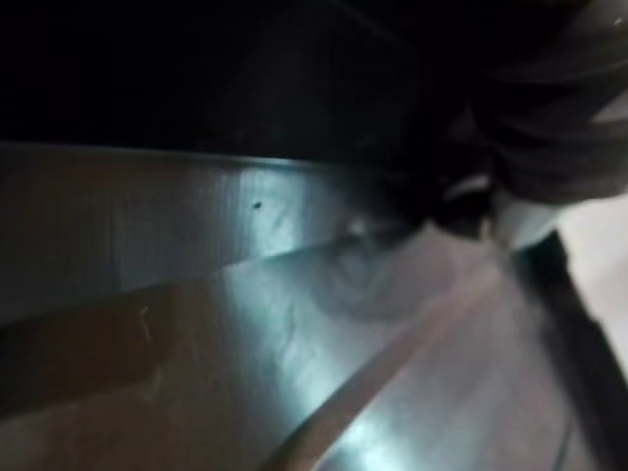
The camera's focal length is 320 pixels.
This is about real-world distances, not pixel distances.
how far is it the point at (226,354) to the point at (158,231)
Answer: 2.7cm
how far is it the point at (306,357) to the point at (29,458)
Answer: 4.8cm
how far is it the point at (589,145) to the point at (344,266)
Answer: 5.8cm
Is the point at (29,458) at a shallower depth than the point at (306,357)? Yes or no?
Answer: Yes
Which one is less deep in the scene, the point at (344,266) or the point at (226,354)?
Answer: The point at (226,354)
